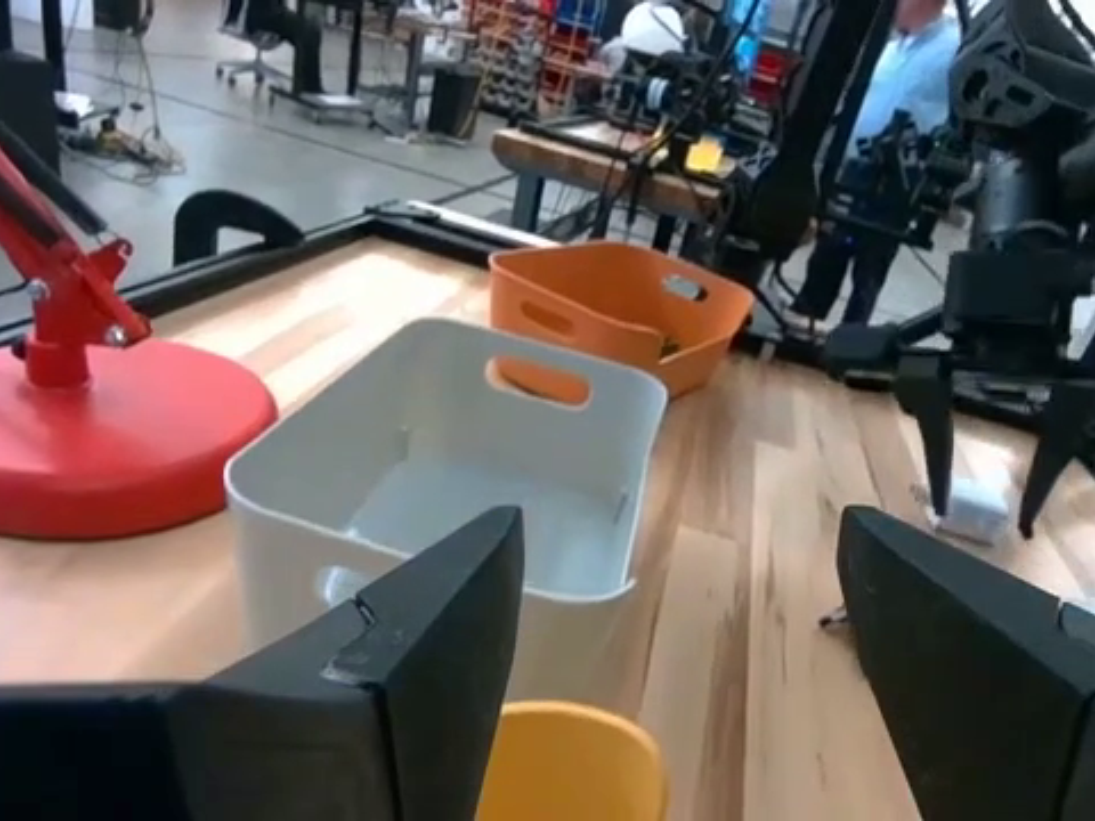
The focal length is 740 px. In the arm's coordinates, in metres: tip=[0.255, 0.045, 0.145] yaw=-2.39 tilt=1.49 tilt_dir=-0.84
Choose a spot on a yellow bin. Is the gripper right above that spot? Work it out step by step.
Yellow bin: pixel (576, 771)
Going straight down, the gripper lands: below the picture
Offset right in the picture ≈ 0.001 m
Offset up in the picture ≈ 0.042 m
Picture right, in the arm's axes = (cos(yaw), sin(yaw)) = (cos(-2.39), sin(-2.39)) = (-0.731, -0.683)
Picture up, in the arm's axes = (-sin(yaw), cos(yaw)) = (0.683, -0.731)
Move = offset right × picture right + offset up × picture up = 0.001 × (-0.731, -0.683) + 0.042 × (0.683, -0.731) = (0.028, -0.031) m
Target = tip + move = (0.255, 0.045) + (0.028, -0.031) = (0.283, 0.014) m
Length of the move = √(0.028² + (-0.031)²) = 0.042 m
Lined up (within 0.02 m)? 0.042 ≥ 0.02, so no
